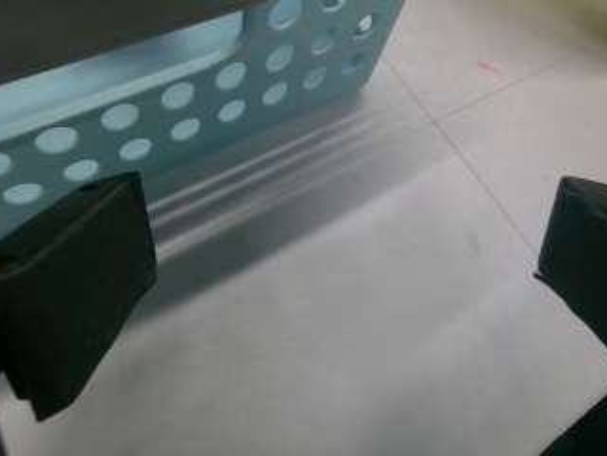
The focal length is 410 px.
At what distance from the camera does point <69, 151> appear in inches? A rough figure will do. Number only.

4

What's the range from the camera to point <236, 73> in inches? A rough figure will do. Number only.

4

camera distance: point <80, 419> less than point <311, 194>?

yes

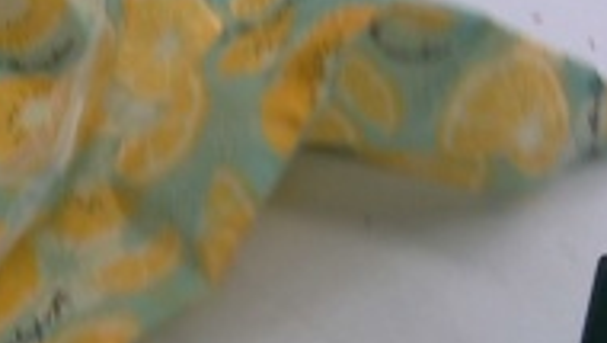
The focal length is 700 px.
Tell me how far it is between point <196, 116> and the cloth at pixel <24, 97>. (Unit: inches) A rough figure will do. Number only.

3

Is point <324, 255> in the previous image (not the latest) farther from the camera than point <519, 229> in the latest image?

no

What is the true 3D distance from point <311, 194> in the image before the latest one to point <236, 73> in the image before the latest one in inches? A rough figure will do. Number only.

2

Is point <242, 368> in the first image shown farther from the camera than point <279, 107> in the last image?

no

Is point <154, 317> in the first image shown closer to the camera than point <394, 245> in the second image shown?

yes

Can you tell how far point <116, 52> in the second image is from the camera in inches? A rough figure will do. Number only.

10

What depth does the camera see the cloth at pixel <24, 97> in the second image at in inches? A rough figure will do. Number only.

9

